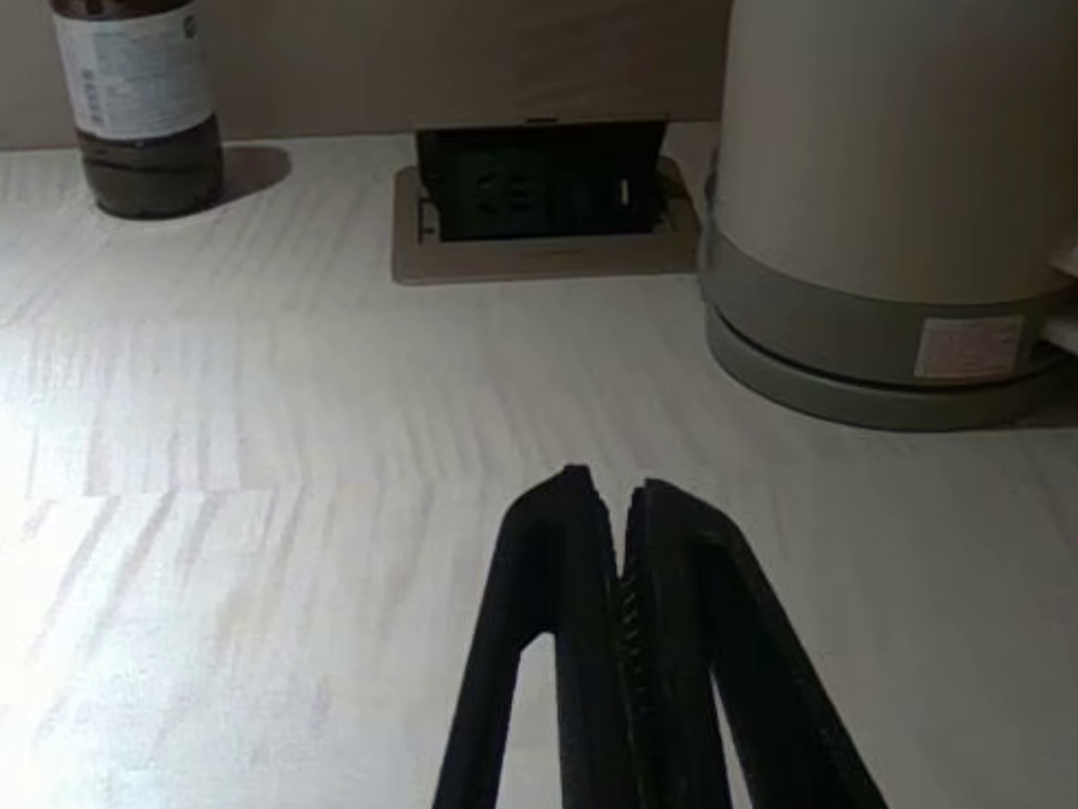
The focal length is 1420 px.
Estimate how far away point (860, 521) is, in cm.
45.8
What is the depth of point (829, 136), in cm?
45.3
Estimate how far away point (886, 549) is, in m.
0.445
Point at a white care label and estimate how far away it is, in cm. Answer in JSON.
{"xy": [136, 81], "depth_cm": 61.6}
